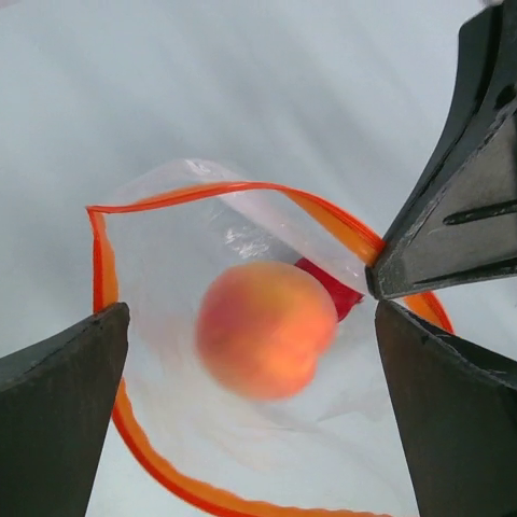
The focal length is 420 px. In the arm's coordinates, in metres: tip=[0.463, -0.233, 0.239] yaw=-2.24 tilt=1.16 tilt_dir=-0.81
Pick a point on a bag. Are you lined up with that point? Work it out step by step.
Bag: at (316, 452)
Spot straight below the gripper: (175, 347)
Error right in the picture ≈ 0.130 m
Error up in the picture ≈ -0.092 m
Picture right, in the arm's axes = (cos(yaw), sin(yaw)) = (cos(-2.24), sin(-2.24)) = (-0.620, -0.784)
Picture up, in the arm's axes = (-sin(yaw), cos(yaw)) = (0.784, -0.620)
Move = error right · picture right + error up · picture up = 0.130 · (-0.620, -0.784) + (-0.092) · (0.784, -0.620) = (-0.153, -0.045) m
Goal = tip + move = (0.463, -0.233) + (-0.153, -0.045) = (0.310, -0.278) m
Length of the move = √((-0.153)² + (-0.045)²) = 0.159 m
Lined up (within 0.02 m)? 0.159 ≥ 0.02, so no
